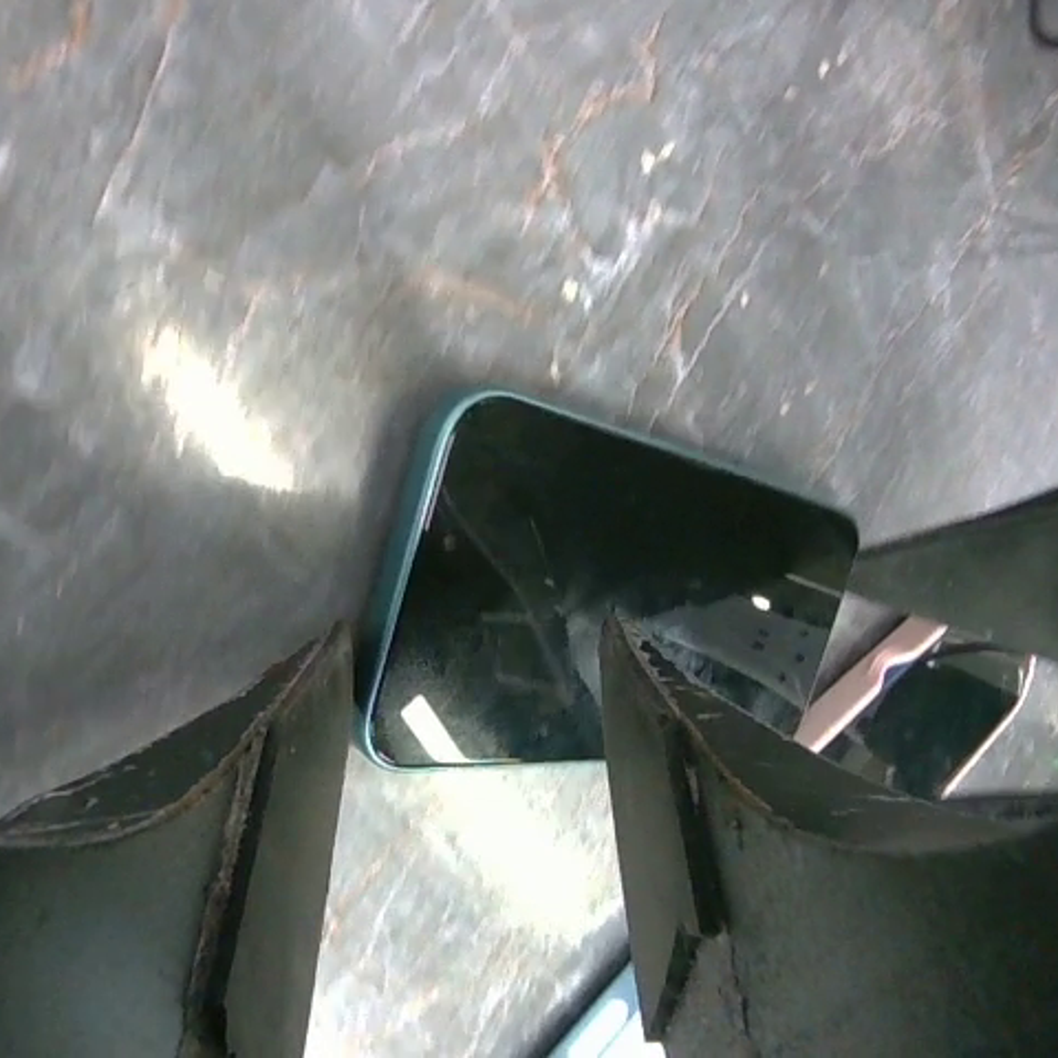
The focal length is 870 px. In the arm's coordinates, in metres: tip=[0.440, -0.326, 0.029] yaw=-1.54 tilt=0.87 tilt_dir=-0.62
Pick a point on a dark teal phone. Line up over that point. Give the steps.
Dark teal phone: at (545, 519)
Going straight down, the gripper lands at: (443, 625)
Gap right in the picture ≈ 0.022 m
Gap up in the picture ≈ 0.017 m
Picture right, in the arm's axes = (cos(yaw), sin(yaw)) = (cos(-1.54), sin(-1.54)) = (0.031, -1.000)
Picture up, in the arm's axes = (-sin(yaw), cos(yaw)) = (1.000, 0.031)
Move = gap right × picture right + gap up × picture up = 0.022 × (0.031, -1.000) + 0.017 × (1.000, 0.031) = (0.018, -0.021) m
Goal = tip + move = (0.440, -0.326) + (0.018, -0.021) = (0.458, -0.347) m
Distance to move = √(0.018² + (-0.021)²) = 0.028 m
Lined up before moving (within 0.02 m)? 0.028 ≥ 0.02, so no
